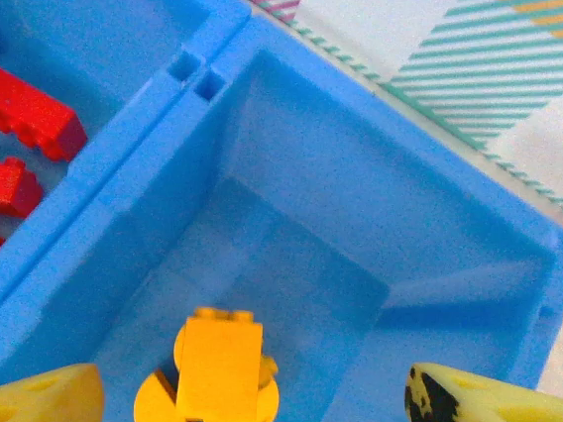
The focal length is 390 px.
Q: Find: distance between gripper tips and the small red lego at [42, 122]. I need it in inches.
A: 7.0
